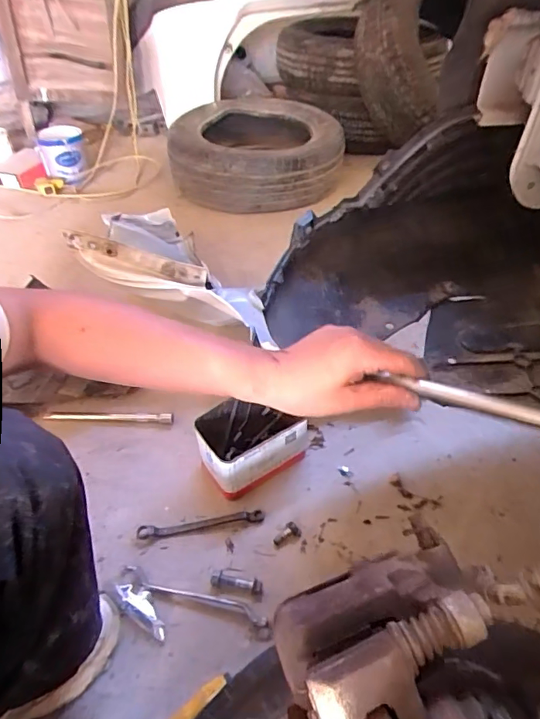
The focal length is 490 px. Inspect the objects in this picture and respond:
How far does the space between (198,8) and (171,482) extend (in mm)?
1727

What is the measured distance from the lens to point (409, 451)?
871mm

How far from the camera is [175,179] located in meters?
1.590

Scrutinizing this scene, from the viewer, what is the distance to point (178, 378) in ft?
1.365

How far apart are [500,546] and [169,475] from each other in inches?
21.21

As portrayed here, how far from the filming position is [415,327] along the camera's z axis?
681 millimetres

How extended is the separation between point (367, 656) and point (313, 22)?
230.4cm

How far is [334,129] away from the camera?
1.536m

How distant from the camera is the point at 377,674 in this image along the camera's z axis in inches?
9.07

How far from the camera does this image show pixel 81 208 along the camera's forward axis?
1.588 m

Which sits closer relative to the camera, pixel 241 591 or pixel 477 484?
pixel 241 591

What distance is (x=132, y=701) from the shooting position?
600mm

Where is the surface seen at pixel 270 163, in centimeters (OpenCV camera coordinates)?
(0.1, -57.9, 143.7)

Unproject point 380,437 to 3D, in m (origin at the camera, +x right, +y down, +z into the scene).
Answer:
(0.201, 0.142, 0.889)

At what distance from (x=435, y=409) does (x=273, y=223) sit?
0.830 meters

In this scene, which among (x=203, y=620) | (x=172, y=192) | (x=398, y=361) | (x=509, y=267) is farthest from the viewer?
(x=172, y=192)

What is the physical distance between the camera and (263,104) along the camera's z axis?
1796mm

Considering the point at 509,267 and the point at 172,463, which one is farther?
the point at 172,463

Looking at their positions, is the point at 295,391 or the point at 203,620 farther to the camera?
the point at 203,620

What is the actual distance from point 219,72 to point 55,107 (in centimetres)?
69.8

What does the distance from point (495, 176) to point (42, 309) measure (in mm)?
684

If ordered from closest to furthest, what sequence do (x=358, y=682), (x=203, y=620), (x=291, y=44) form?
(x=358, y=682)
(x=203, y=620)
(x=291, y=44)

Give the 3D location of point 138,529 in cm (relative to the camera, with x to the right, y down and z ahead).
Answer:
(-20.6, 26.6, 76.3)
